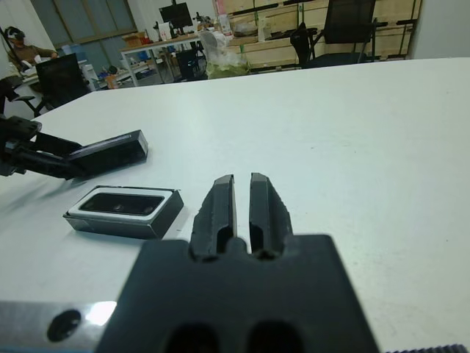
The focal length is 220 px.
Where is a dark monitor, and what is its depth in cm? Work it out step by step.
Position in the image: (175, 14)
Opposite edges: (163, 19), (189, 13)
Size in pixels = √((189 - 163)² + (19 - 13)²) = 27 px
Physical size ≈ 39.8 cm
Depth = focal length × physical size / size in pixels = 220 × 39.8 / 27 = 324.3 cm
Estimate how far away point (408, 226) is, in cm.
16.9
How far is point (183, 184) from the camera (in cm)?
26.3
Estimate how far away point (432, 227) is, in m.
0.165
